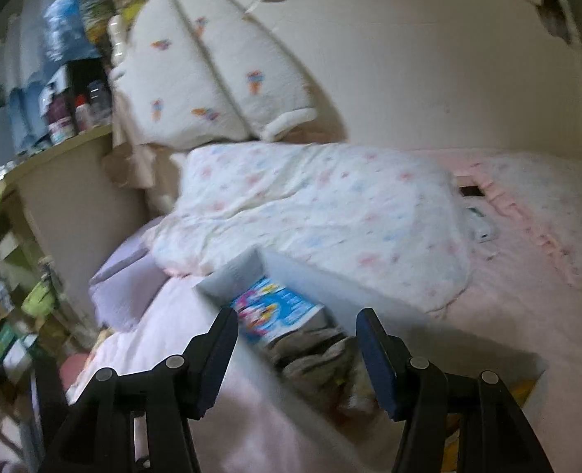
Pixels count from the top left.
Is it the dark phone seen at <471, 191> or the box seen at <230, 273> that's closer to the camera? the box
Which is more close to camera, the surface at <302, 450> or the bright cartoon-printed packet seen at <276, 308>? the surface at <302, 450>
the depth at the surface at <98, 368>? 31.0 cm
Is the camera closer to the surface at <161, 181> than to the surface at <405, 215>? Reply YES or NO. NO
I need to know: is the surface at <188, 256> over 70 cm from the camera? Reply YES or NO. NO
